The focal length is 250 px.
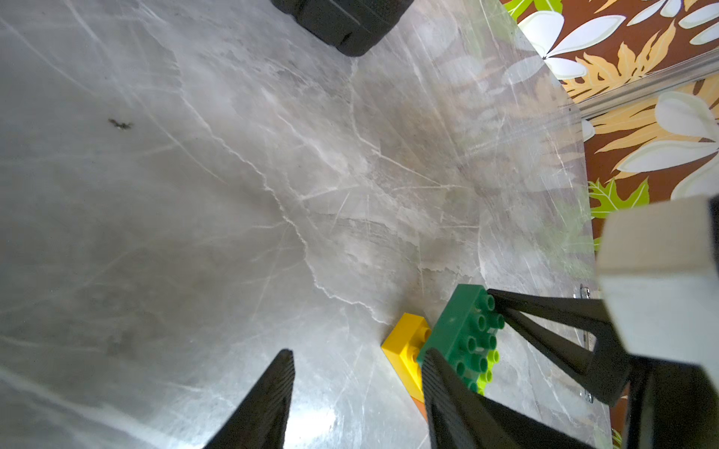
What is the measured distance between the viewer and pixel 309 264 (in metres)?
0.15

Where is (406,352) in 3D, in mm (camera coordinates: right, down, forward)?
(32, 81, 167)

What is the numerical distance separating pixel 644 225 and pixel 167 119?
179 millimetres

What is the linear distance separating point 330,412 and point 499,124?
355 millimetres

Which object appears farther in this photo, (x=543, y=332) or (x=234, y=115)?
(x=543, y=332)

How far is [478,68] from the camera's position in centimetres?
31.3

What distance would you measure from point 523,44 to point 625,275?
50.7cm

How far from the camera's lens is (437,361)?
0.282 feet

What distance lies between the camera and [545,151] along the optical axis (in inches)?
16.75

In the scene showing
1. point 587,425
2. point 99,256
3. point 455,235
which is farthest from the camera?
point 587,425

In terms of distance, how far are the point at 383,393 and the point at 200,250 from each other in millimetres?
147

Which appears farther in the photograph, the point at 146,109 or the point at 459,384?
the point at 146,109

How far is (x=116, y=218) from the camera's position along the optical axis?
0.10m

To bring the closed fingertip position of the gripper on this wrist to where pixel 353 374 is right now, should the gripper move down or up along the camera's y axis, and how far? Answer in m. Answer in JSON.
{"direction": "down", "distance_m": 0.042}

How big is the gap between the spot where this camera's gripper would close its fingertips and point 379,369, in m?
0.10

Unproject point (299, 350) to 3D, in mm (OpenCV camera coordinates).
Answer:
(-33, 69, 145)

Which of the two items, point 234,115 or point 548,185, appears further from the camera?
point 548,185

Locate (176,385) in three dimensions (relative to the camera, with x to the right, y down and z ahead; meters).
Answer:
(-0.080, 0.067, 0.111)

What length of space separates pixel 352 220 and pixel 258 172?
0.07 m

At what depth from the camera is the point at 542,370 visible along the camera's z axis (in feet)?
1.08

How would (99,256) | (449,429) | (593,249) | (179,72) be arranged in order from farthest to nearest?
(593,249), (179,72), (99,256), (449,429)

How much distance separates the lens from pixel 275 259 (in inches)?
5.59

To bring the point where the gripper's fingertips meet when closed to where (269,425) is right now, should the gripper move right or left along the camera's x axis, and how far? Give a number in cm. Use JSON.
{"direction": "left", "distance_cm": 2.6}

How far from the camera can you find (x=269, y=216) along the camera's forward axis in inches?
5.62

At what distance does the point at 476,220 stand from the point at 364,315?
170 mm

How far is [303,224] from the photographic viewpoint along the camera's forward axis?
154mm

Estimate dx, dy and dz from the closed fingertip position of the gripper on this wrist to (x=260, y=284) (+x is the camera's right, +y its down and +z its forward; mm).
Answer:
(-53, -19, 41)
